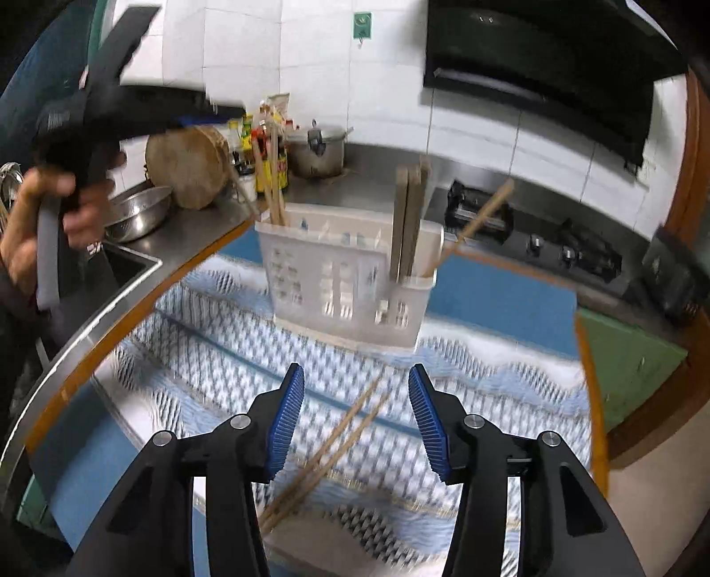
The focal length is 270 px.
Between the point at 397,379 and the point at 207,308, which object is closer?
the point at 397,379

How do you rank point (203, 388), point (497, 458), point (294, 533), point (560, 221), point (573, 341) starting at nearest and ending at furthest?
point (497, 458), point (294, 533), point (203, 388), point (573, 341), point (560, 221)

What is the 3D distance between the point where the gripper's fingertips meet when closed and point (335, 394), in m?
0.17

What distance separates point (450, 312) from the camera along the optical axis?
383 millimetres

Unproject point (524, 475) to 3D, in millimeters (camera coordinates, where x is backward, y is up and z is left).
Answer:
(-64, -58, -57)

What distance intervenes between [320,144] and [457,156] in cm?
52.2

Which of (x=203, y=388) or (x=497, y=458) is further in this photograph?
(x=203, y=388)

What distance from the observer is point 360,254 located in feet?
0.81

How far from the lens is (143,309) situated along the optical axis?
380mm

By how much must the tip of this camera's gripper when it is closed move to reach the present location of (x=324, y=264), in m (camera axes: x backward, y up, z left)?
(-0.139, 0.074, 0.030)

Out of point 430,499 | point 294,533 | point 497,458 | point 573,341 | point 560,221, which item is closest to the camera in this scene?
point 497,458

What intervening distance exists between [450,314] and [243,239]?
0.43 m

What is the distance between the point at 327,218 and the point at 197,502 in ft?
1.11

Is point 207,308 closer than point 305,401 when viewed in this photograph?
No

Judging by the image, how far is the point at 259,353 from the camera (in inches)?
12.63

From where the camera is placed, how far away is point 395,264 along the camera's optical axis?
0.24m

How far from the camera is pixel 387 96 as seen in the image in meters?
0.81

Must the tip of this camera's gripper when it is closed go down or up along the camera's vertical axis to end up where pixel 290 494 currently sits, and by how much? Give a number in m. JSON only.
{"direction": "down", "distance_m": 0.140}

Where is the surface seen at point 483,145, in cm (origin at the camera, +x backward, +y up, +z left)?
(-80.7, 57.9, -47.9)

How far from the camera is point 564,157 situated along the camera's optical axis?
682 mm

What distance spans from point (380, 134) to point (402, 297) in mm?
924

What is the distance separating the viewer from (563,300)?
382 millimetres

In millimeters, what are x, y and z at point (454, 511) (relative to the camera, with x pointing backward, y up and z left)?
(-186, -195, -94)

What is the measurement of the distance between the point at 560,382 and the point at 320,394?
1.046 ft

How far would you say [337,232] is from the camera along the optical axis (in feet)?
1.02

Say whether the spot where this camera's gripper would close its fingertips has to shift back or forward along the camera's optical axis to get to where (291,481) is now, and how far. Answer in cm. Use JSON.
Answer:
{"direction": "forward", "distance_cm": 8.2}

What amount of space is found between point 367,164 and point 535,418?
3.399 feet
